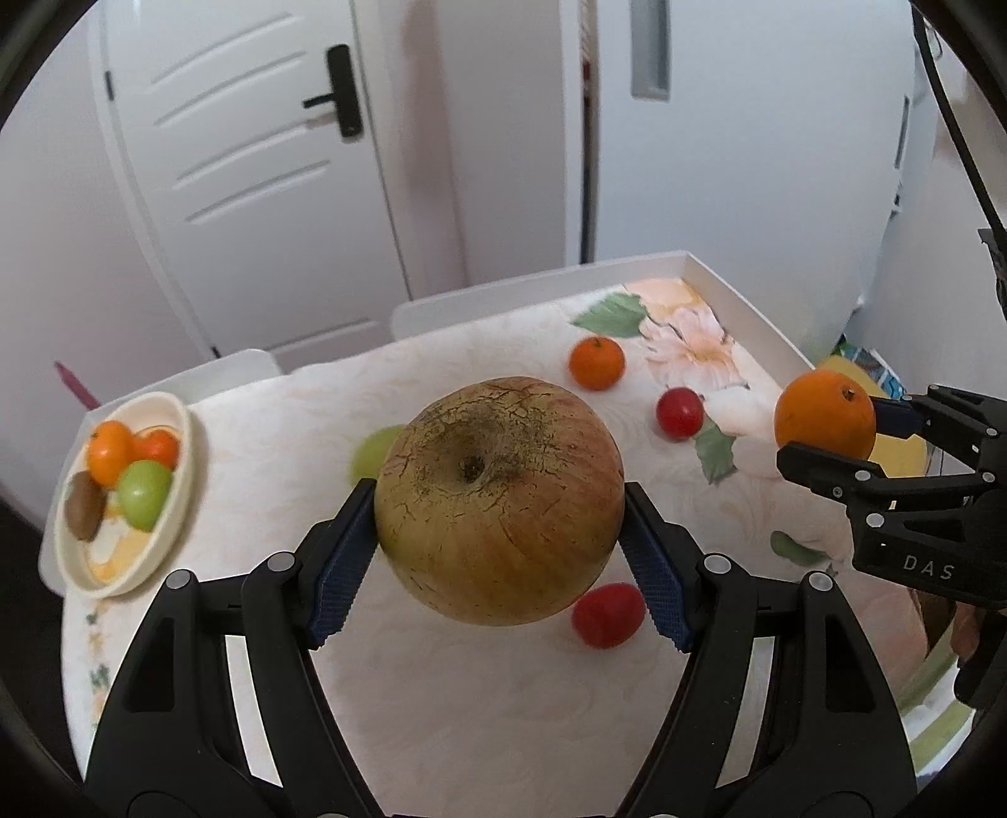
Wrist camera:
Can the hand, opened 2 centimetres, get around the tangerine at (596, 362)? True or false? false
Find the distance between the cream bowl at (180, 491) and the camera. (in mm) I'd estimate 185 millimetres.
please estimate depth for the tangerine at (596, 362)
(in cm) 24.5 centimetres from the camera.
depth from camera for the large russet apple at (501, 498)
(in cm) It's 7.9 centimetres away.
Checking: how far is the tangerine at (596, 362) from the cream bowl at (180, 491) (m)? Roughly 0.294 metres in a straight line.
